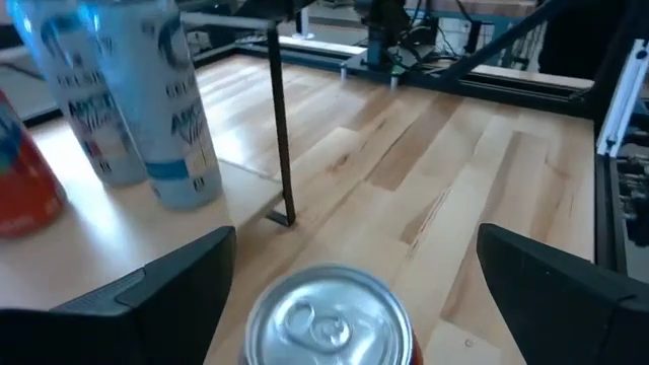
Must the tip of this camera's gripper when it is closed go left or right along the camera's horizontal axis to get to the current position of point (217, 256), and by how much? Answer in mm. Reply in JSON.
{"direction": "left", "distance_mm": 40}

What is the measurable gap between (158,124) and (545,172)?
0.417m

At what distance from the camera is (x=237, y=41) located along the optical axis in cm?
80.7

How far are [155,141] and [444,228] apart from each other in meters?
0.265

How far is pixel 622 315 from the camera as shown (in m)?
0.059

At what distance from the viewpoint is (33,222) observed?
0.256m

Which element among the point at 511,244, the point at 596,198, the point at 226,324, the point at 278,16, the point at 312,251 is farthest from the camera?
the point at 596,198

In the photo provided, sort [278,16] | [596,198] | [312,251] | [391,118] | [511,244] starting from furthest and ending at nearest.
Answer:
[391,118] > [596,198] > [312,251] > [278,16] > [511,244]

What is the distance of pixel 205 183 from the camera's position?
273mm

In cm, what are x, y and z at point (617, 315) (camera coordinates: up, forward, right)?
(-2.4, 6.0, 5.4)

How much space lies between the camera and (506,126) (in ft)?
1.614

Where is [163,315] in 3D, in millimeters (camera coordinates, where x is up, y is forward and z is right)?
(-27, 67, -33)

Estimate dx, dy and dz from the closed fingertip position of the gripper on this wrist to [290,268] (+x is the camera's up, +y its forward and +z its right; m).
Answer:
(-0.054, 0.178, -0.042)

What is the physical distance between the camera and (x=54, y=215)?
0.880 ft

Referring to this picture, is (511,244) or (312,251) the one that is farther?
(312,251)

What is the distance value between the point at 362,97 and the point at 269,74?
0.229m

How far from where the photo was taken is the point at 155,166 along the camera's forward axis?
250 millimetres

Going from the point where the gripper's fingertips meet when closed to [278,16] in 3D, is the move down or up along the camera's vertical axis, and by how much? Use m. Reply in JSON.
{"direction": "up", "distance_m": 0.130}

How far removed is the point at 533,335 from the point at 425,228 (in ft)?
0.809

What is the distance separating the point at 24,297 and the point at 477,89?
0.625 m

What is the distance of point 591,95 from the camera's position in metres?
0.475

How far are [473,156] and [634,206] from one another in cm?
16.8

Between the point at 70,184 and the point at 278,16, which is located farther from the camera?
the point at 70,184

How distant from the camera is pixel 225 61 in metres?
0.770

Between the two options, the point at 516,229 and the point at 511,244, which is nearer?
the point at 511,244

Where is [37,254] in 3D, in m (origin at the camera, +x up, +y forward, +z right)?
(-0.052, 0.242, -0.216)

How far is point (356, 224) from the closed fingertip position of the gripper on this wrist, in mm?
221
